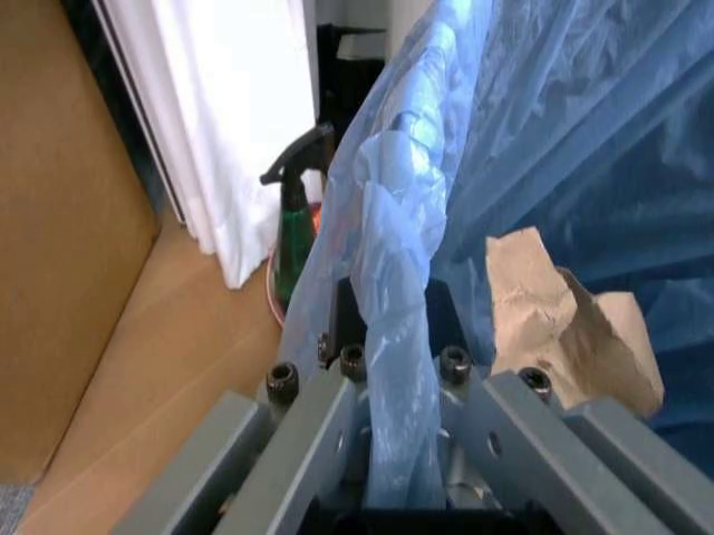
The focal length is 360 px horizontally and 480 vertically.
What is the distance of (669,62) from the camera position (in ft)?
0.526

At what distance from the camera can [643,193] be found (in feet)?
0.617

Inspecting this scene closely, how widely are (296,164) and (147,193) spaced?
14.44 inches

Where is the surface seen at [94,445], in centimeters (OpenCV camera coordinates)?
(-33.8, 17.3, 46.8)

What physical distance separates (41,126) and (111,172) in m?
0.106

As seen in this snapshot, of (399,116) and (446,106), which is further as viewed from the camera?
(446,106)

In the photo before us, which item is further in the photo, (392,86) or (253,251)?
(253,251)

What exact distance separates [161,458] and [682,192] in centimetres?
54.1

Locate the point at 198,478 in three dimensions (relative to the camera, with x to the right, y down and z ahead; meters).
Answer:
(-0.029, 0.030, 0.068)

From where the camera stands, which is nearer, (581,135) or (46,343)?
(581,135)

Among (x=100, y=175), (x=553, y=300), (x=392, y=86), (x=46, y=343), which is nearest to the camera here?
(x=392, y=86)

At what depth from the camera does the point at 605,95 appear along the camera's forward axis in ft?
0.569

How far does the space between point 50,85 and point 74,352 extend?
248 mm

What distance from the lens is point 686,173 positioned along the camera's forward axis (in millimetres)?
176

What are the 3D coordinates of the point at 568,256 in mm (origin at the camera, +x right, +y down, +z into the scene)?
(130, -5, 217)

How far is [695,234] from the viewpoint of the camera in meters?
0.184

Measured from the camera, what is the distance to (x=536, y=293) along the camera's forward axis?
0.498 feet

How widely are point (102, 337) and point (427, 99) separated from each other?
0.568m

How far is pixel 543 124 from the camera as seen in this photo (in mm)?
185

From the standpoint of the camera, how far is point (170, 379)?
511 millimetres

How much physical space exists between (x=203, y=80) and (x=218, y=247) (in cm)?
17.9

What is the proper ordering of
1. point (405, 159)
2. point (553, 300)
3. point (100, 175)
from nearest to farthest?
1. point (405, 159)
2. point (553, 300)
3. point (100, 175)

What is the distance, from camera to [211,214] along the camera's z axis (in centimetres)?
48.7
